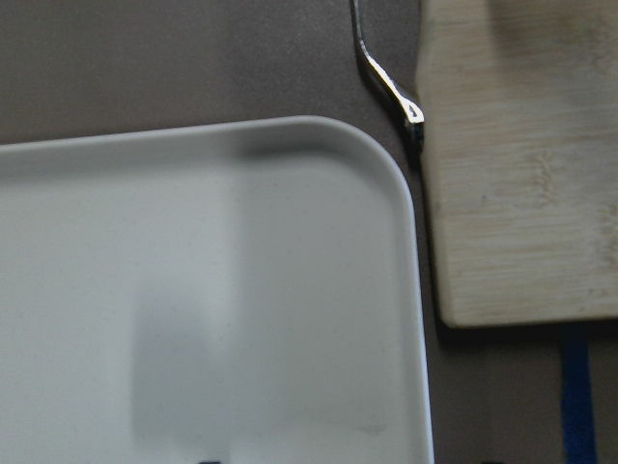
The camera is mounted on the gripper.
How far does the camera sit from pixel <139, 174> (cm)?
16.0

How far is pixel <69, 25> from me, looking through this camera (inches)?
6.5

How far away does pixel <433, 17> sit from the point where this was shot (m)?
0.140

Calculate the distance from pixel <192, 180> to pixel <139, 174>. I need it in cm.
2.0

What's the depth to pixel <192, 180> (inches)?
6.2

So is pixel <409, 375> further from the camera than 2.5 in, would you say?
yep

